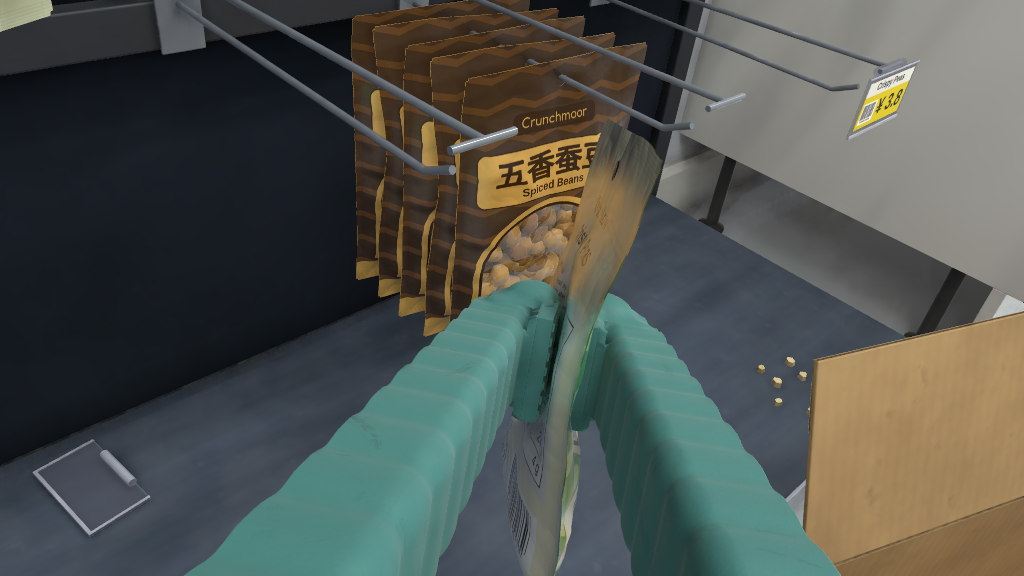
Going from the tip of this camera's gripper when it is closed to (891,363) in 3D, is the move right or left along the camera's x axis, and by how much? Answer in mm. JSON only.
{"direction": "right", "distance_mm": 212}

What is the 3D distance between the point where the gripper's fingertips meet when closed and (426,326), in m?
0.322

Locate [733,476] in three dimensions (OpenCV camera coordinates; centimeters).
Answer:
(4.4, 3.7, 15.5)

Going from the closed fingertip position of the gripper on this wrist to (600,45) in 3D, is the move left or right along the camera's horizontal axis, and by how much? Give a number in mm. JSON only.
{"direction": "right", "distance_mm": 44}

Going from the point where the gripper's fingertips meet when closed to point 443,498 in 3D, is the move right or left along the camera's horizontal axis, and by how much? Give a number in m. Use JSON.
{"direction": "left", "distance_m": 0.031}

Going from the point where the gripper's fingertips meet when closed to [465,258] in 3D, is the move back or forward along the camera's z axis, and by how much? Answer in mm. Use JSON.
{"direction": "forward", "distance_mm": 248}

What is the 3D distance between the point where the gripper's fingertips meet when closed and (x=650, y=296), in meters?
0.572

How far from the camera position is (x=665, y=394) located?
0.203 m

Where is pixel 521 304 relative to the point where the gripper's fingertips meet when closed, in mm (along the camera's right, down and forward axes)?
(-15, -18, -17)

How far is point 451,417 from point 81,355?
531 millimetres

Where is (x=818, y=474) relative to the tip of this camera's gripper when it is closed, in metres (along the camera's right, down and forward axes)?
(0.167, 0.089, 0.176)

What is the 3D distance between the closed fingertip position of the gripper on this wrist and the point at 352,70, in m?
0.162

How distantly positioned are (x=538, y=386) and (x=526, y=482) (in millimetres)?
38

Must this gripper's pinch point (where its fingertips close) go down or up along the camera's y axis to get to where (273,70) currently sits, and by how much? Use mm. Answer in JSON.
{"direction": "up", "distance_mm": 138}

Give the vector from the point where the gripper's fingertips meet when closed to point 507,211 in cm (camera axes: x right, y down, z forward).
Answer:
(-2.1, -7.6, 23.4)

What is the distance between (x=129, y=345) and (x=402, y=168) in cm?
25.7

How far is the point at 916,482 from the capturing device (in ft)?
1.696

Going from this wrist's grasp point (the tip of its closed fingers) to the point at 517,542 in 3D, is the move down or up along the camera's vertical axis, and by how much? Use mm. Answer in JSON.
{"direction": "down", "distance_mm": 68}

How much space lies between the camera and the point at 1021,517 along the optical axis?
1.958ft

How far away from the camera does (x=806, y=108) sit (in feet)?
3.356
